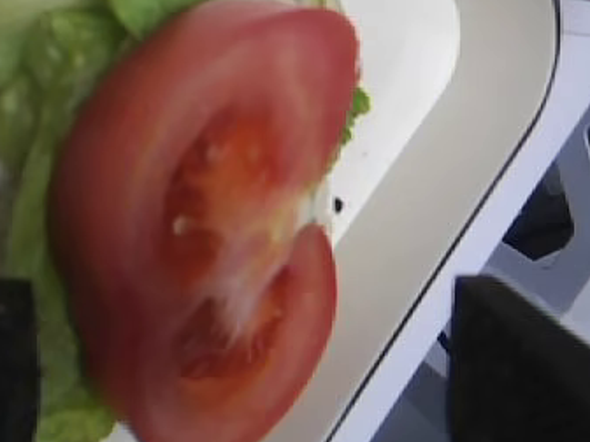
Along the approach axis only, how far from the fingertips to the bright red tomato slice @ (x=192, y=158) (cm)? 2.5 centimetres
